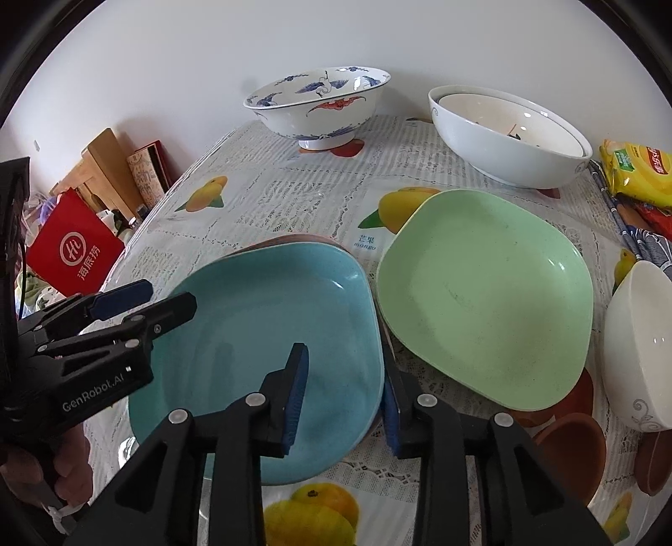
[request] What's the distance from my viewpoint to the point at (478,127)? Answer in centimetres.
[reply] Roughly 16.1 centimetres.
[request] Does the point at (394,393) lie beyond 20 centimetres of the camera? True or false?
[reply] false
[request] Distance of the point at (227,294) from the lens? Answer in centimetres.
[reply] 16.9 centimetres, roughly.
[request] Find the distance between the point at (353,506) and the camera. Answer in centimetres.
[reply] It's roughly 10.3 centimetres from the lens.
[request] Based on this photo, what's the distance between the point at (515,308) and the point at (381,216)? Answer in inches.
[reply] Just about 4.9 inches.
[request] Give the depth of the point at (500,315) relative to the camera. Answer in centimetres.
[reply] 14.9 centimetres.
